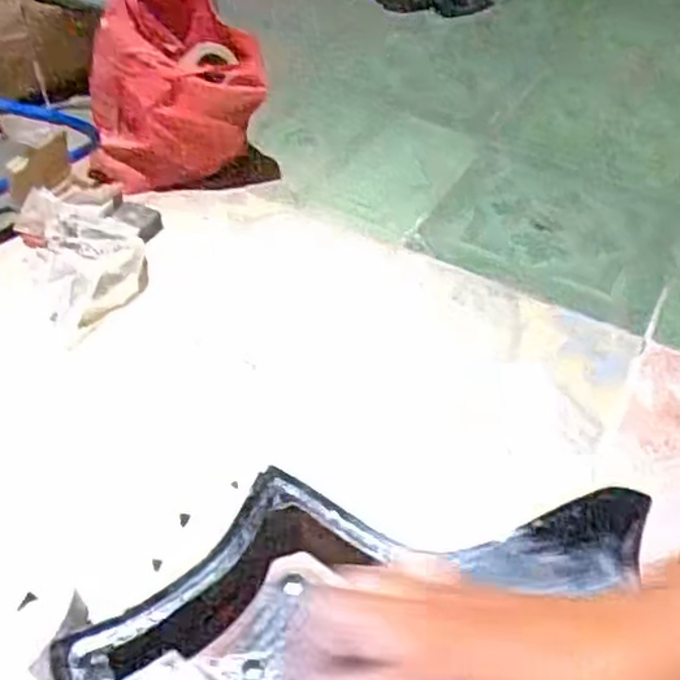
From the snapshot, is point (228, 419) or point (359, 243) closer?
point (228, 419)

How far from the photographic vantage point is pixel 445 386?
120.5 centimetres

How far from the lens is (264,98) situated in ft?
4.304

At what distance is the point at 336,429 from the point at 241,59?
0.571 m

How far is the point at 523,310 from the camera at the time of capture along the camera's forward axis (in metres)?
1.255

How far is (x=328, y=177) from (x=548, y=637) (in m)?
1.174

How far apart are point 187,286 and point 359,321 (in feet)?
0.840

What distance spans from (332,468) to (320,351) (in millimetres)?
172

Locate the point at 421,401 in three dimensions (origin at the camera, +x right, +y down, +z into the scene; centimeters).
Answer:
(11.4, 8.5, 119.8)

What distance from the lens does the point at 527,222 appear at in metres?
1.404

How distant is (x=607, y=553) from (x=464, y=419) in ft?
2.559

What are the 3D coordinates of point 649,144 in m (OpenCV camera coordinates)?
(0.588, -0.370, 1.631)

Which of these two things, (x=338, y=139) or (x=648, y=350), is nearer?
(x=648, y=350)

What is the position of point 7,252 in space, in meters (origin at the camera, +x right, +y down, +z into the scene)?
(-0.478, -0.125, 1.236)

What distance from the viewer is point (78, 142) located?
1.323 meters

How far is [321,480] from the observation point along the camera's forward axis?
117.2 cm

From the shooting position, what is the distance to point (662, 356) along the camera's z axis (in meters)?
1.208

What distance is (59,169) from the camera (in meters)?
1.350

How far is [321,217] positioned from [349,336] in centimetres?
24.8

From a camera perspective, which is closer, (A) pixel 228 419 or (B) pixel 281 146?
(A) pixel 228 419

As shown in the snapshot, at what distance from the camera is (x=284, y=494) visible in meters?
0.436
